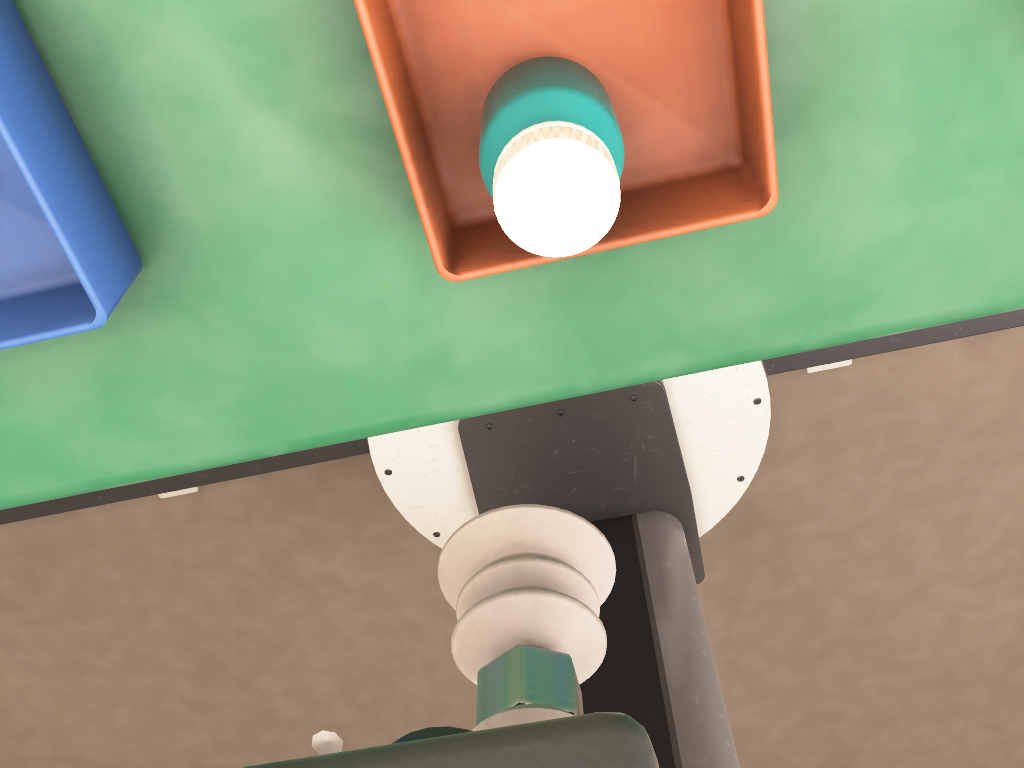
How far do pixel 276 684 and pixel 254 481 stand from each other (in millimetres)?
447

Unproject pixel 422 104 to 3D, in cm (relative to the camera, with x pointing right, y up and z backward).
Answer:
(-2.7, 8.4, -28.4)

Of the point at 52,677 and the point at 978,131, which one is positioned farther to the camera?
the point at 52,677

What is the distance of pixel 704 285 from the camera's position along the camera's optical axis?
1.064 ft

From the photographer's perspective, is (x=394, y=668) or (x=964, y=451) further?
(x=394, y=668)

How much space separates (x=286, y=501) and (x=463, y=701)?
52.0 centimetres

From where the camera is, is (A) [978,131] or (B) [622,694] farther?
(B) [622,694]

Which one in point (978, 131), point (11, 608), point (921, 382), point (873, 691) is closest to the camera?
point (978, 131)

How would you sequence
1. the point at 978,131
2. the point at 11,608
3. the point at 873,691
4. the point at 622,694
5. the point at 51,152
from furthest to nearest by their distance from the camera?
the point at 873,691
the point at 11,608
the point at 622,694
the point at 978,131
the point at 51,152

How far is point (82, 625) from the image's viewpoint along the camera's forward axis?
60.33 inches

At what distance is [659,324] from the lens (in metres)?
0.333

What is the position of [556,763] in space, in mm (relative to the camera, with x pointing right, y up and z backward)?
(3, -24, -61)

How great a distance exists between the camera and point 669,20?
0.893 ft

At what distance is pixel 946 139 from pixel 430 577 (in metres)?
1.272

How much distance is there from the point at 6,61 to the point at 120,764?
176.9 centimetres

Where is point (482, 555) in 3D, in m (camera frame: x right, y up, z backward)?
(-0.004, -0.023, -0.126)

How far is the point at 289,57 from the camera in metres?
0.281

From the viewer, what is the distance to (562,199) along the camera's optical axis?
23.6cm

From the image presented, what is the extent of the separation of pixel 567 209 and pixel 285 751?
1.698 meters

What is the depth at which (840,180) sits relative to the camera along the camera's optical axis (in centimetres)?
30.4

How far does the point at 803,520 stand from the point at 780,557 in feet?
0.259

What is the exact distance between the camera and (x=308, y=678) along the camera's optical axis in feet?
5.283

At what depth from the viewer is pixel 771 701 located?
65.29 inches
